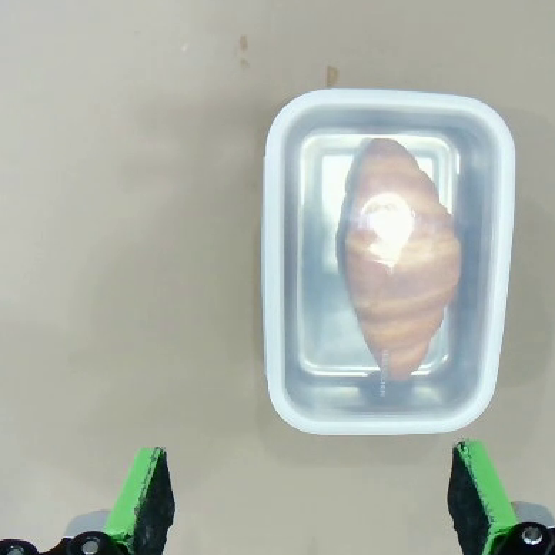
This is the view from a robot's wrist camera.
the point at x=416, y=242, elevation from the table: 1.7 inches
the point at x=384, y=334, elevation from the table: 1.4 inches
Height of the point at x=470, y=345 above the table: 0.8 inches
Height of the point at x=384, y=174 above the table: 1.3 inches
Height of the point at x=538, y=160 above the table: 0.0 inches
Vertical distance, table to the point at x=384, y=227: 1.6 inches
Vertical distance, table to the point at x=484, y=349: 1.5 inches
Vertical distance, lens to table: 12.8 inches
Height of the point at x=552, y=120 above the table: 0.0 inches
